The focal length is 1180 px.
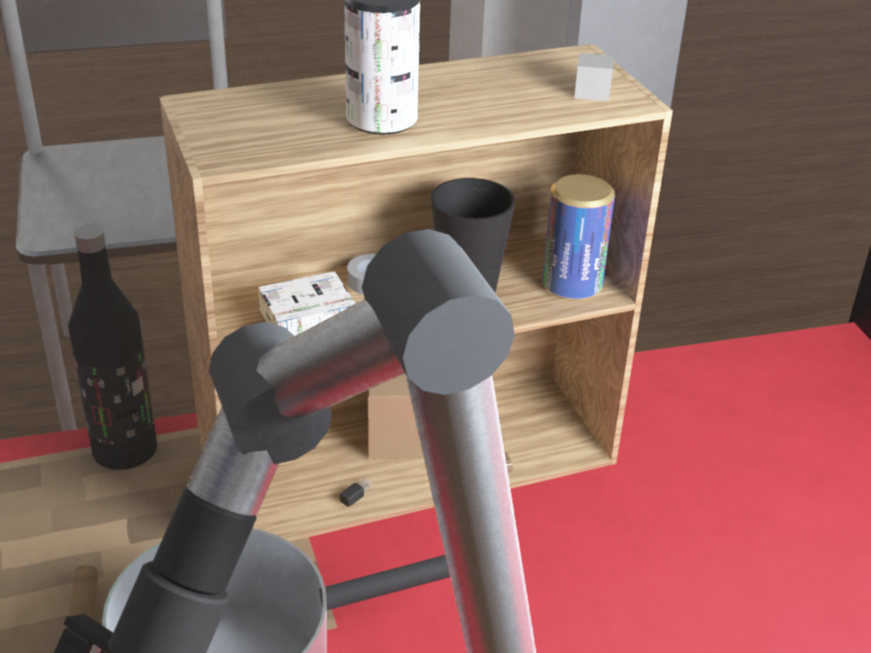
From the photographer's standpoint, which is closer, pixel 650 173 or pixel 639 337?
pixel 650 173

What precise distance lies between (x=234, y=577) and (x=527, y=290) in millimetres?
432

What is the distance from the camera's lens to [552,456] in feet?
4.62

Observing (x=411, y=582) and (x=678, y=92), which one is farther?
(x=678, y=92)

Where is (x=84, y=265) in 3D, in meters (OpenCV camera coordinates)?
(-0.368, -0.064, 1.240)

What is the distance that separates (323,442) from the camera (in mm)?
1415

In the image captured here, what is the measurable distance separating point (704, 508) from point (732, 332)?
1.45 meters

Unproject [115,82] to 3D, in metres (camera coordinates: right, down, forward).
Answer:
(-1.014, -0.772, 3.742)

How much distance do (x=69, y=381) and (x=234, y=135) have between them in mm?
1596

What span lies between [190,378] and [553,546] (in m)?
1.41

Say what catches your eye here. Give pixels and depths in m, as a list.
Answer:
- box (392, 422): 1.361 m
- bottle (110, 361): 1.286 m

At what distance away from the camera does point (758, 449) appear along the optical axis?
1.44 m

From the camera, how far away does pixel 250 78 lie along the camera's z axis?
379.7 centimetres

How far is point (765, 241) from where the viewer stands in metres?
3.08

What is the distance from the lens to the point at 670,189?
3.29m

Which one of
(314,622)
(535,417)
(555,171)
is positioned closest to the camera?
(314,622)

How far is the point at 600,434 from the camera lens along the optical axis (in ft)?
4.66

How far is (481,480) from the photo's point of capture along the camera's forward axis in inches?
25.70
